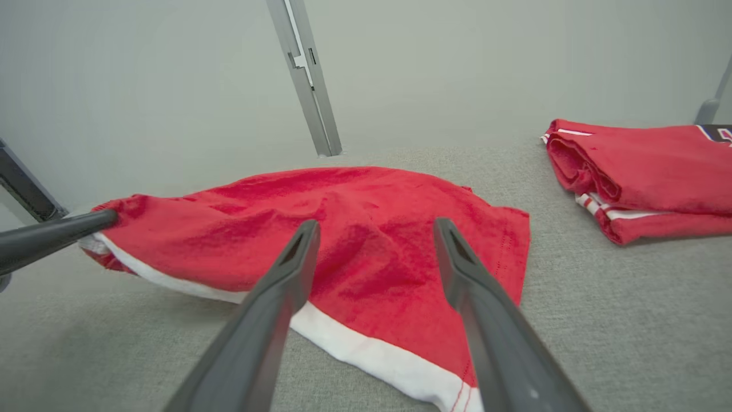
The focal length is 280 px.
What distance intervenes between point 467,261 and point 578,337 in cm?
14.0

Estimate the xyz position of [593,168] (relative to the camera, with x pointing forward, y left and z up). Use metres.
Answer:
(0.238, -0.196, 0.031)

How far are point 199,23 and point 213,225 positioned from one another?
0.69 meters

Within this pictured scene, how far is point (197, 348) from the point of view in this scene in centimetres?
20.8

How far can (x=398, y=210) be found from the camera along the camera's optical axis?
222mm

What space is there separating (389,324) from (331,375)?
0.05 meters

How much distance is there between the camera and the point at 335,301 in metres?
0.20

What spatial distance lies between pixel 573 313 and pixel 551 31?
677mm

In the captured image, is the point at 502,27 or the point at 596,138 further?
the point at 502,27

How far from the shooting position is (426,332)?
0.592 feet

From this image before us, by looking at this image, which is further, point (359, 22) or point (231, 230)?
point (359, 22)

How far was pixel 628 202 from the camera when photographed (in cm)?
20.3

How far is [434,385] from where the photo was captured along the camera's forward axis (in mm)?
152

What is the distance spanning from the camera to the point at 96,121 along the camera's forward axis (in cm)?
80.5

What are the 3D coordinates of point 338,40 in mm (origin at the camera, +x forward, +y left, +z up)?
(649, 61, 381)

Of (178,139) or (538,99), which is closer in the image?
(538,99)

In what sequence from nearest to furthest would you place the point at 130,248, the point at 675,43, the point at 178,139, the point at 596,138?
the point at 130,248, the point at 596,138, the point at 675,43, the point at 178,139

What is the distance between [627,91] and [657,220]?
68.2 centimetres

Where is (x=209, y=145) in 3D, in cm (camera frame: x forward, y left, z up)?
(82.6, 45.9, 17.6)

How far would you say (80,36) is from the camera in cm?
67.2

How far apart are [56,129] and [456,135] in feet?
3.96

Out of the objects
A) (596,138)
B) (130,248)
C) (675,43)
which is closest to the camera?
(130,248)

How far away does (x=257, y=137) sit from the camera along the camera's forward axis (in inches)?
31.60
